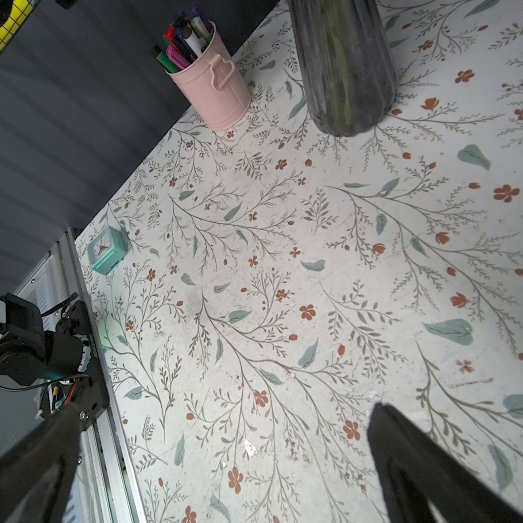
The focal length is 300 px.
How far in front of the end effector tip, along its axis, is the vase seen at 338,29 (mm)? Reply in plain English.
Around 276 millimeters to go.

the move, not forward, that aims the claw at the vase seen at 338,29 (mm)? Reply in plain English.
Move 100 millimeters to the right and 138 millimeters up to align with the vase seen at 338,29.

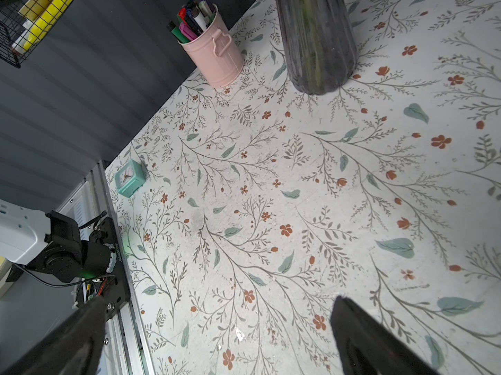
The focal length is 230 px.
How far in front of the end effector tip, along its axis, is the vase seen at 316,30 (mm)? Reply in plain English.
Around 282 millimeters to go.

the move, not forward, that aims the claw at the vase seen at 316,30 (mm)? Reply in plain English.
Move 117 millimeters to the right and 113 millimeters up to align with the vase seen at 316,30.

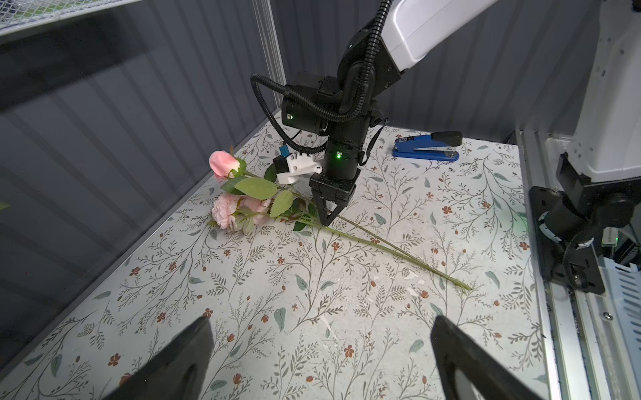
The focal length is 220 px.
How far in front of the end effector tip, along its axis, is the pink flower seen at 223,163 (mm)? Reply in plain English.
Around 315 millimeters to go.

